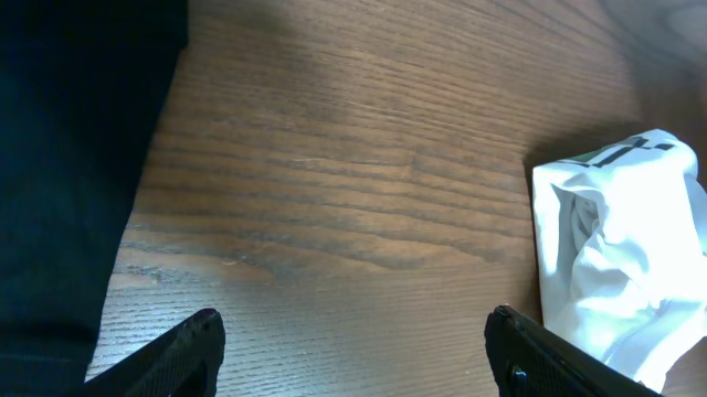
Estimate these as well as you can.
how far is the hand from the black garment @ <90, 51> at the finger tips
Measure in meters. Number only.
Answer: 0.176
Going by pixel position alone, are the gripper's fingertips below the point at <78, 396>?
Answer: no
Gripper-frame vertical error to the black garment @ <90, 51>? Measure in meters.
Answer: up 0.061
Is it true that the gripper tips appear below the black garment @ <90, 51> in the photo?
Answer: yes
